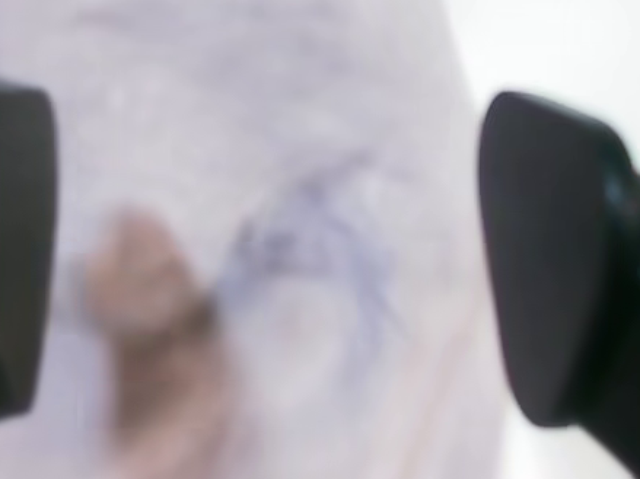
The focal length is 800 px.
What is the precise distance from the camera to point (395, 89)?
158mm

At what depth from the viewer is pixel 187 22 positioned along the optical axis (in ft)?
0.495

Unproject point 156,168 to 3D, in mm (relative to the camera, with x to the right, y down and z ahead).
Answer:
(-31, -14, 150)

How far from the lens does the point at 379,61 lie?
6.20 inches

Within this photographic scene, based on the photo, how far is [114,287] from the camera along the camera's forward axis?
149mm

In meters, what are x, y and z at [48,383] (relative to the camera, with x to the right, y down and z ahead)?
(-0.051, 0.027, 0.147)

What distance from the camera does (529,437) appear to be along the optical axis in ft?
0.539

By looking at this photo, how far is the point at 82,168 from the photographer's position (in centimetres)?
14.8

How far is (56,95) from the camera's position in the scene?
147 millimetres

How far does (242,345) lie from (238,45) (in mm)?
58

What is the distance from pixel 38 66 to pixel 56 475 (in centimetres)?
7.7

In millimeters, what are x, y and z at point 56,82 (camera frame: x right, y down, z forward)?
(-50, -30, 147)

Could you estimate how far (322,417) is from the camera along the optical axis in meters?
0.156

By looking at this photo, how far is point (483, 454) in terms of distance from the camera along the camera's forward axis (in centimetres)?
16.2

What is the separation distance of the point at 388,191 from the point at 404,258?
1.3 cm
